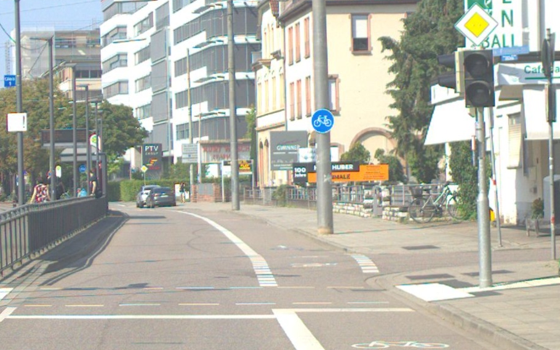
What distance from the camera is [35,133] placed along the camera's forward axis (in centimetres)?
3649

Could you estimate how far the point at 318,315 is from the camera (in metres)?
24.7

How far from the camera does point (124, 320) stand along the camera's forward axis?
23924 mm

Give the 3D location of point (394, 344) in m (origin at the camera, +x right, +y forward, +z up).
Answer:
(1.13, 20.79, -1.66)

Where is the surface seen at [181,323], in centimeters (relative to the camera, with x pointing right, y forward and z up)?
(-110, 2339, -164)

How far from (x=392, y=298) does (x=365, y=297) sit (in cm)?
38

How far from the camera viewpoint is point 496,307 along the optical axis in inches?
1004

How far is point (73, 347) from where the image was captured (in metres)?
20.1

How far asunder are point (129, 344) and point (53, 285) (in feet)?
36.3

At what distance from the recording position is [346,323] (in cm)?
2344

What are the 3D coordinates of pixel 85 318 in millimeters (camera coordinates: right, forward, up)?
(-2250, 24320, -1649)

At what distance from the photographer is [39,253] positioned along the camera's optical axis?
34.2 metres

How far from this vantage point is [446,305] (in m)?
26.6

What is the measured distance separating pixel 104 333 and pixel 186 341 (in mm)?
1344

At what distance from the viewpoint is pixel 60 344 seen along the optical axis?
67.1 feet
